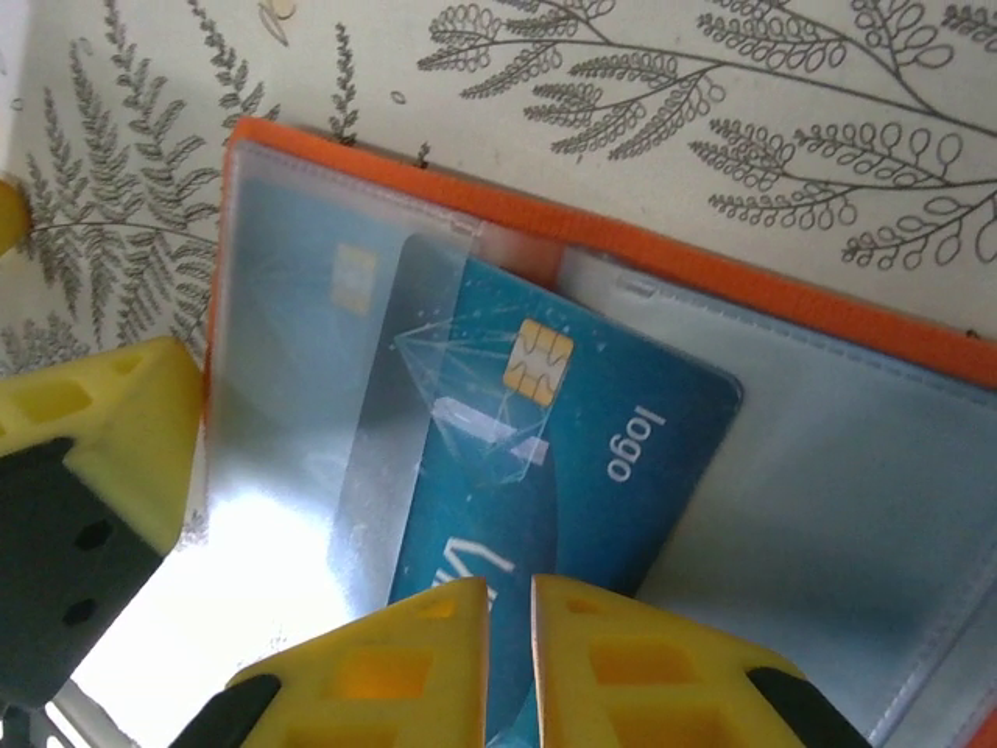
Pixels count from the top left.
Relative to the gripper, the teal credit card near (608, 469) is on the right.
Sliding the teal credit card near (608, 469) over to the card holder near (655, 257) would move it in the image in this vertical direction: up.
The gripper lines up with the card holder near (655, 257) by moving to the right.
